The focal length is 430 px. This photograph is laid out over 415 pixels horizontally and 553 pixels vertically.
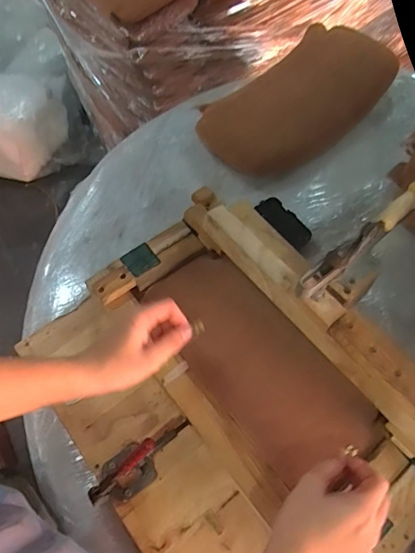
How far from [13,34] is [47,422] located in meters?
1.75

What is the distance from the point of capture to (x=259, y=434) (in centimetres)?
53.4

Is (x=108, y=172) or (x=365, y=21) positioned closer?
(x=108, y=172)

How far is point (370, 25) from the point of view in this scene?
4.131ft

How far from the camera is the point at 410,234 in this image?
741 mm

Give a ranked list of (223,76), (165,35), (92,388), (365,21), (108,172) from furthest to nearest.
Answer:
(365,21) > (223,76) > (165,35) > (108,172) > (92,388)

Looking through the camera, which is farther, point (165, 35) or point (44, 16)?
point (44, 16)

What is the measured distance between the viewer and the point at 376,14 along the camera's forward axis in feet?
4.08

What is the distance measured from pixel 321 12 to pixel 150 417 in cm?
110.6

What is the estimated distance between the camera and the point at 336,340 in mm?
525

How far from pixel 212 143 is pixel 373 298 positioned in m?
0.41

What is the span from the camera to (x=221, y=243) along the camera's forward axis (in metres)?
0.62

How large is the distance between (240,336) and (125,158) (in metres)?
0.44

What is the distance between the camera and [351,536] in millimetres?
409

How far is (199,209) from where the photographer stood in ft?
2.19

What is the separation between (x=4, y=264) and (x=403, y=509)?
159.8 centimetres

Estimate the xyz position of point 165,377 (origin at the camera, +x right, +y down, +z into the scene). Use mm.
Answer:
(-57, 138, 581)

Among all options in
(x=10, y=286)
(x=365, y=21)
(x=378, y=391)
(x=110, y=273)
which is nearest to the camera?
(x=378, y=391)

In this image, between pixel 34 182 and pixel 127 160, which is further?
pixel 34 182

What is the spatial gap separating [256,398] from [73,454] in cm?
26.9

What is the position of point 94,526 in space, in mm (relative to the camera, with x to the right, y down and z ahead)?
(-144, 319, 548)

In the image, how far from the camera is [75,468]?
58.4 cm

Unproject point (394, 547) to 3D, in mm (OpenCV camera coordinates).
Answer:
(228, 331, 522)
